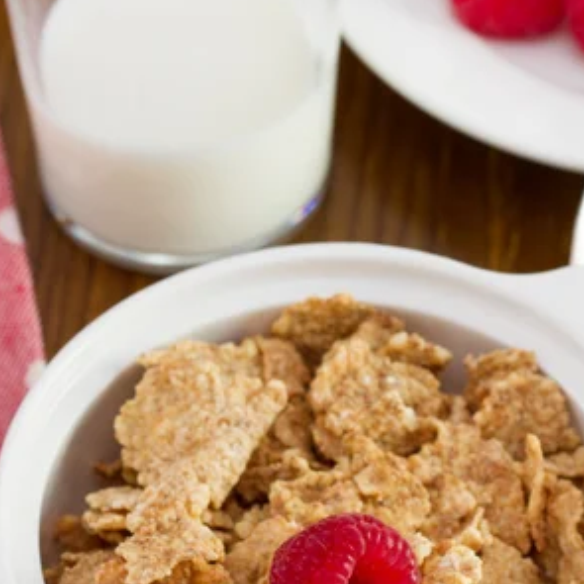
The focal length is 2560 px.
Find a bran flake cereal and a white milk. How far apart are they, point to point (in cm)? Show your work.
Bran flake cereal: at (307, 470), depth ≈ 42.7 cm
White milk: at (183, 109), depth ≈ 48.6 cm
Offset across the image ≈ 7.0 cm
Depth offset = 48.6 − 42.7 = 5.9 cm
Distance = √(offset across the image² + depth offset²) = √(7.0² + 5.9²) = 9.2 cm
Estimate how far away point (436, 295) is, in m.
0.445
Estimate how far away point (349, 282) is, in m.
0.447
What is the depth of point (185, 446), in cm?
42.7
